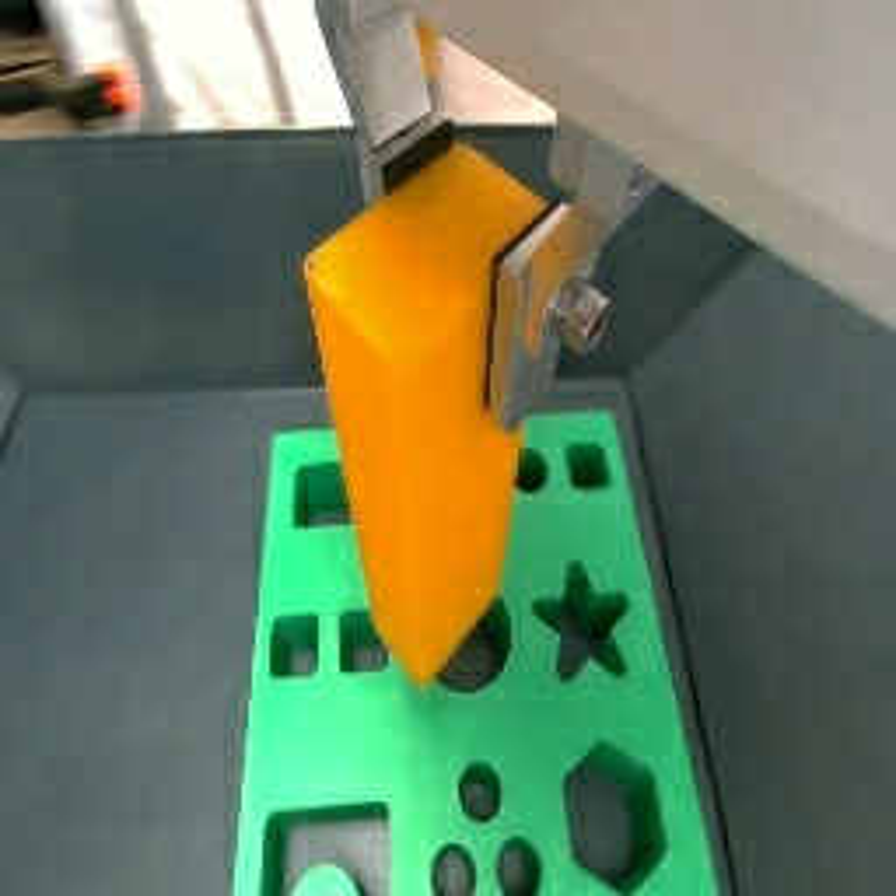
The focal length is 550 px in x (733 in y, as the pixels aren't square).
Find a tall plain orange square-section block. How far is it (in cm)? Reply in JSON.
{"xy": [400, 295], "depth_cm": 12.2}
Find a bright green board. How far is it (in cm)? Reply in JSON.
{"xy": [568, 771], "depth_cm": 27.9}
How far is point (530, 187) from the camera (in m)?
0.365
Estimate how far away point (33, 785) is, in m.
0.320
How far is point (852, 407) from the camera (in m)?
0.308
